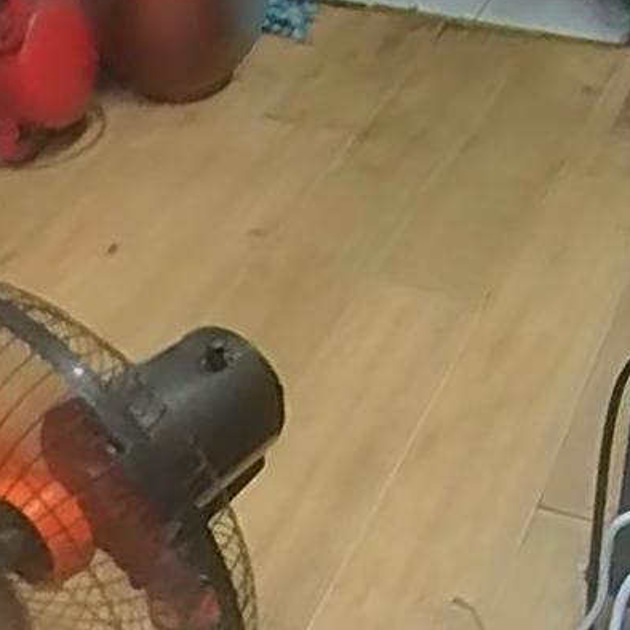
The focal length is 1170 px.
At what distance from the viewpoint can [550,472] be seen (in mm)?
1428

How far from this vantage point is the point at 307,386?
154.2 centimetres

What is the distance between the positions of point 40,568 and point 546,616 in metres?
0.673

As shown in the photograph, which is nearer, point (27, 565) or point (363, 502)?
point (27, 565)

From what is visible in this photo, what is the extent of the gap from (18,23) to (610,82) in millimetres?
948

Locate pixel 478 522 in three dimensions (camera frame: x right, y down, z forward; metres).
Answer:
(0.196, 0.247, 1.374)

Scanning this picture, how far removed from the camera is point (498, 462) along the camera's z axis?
147.2 cm

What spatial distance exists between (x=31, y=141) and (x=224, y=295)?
562 mm

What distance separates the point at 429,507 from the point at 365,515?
0.259 ft

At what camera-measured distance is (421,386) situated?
1563 millimetres

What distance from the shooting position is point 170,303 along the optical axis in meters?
1.691

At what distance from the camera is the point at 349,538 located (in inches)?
54.13

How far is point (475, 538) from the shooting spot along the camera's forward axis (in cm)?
135.5

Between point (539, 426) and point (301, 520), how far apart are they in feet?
1.126

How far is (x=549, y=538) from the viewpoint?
1334mm

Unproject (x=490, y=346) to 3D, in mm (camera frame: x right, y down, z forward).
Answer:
(242, 43, 1613)

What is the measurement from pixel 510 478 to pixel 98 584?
731 millimetres

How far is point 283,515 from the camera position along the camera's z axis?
139.7cm

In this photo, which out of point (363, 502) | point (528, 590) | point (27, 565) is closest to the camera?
point (27, 565)

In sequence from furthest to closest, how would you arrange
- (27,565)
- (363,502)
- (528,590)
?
(363,502) > (528,590) > (27,565)

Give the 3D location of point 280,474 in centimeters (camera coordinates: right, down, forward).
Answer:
(-4.3, 19.8, 145.0)
